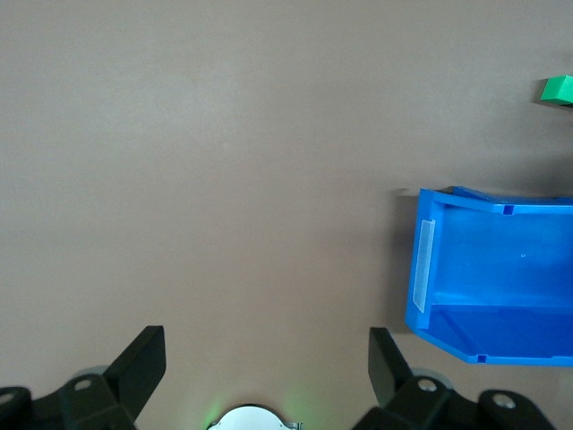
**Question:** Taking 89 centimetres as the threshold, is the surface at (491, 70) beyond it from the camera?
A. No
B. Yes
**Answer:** A

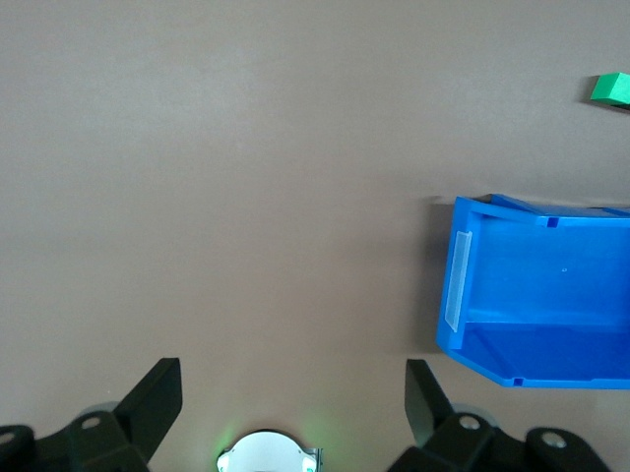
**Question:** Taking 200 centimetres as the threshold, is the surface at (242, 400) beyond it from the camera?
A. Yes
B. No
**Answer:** B

